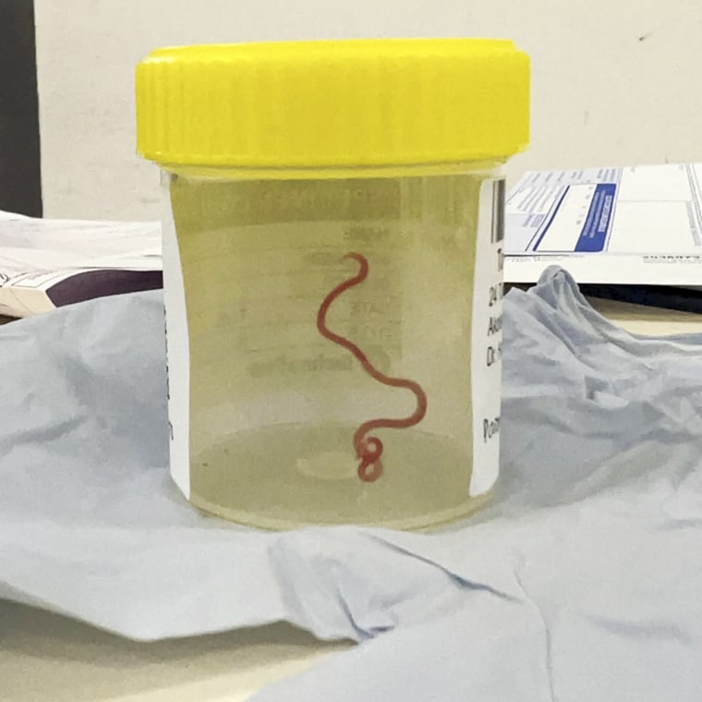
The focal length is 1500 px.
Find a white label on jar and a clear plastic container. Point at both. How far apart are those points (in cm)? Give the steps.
White label on jar: at (487, 338), depth ≈ 22.6 cm
Clear plastic container: at (330, 287), depth ≈ 24.1 cm
Gap in the image plane ≈ 2.5 cm
Depth gap = 24.1 - 22.6 = 1.5 cm
Distance = √(gap in the image plane² + depth gap²) = √(2.5² + 1.5²) = 2.9 cm
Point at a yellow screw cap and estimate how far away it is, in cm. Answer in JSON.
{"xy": [333, 102], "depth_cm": 20.3}
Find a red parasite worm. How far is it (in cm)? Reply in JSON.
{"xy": [361, 434], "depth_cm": 24.9}
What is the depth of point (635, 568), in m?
0.201
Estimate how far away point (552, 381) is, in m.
0.281
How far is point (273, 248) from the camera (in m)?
0.241
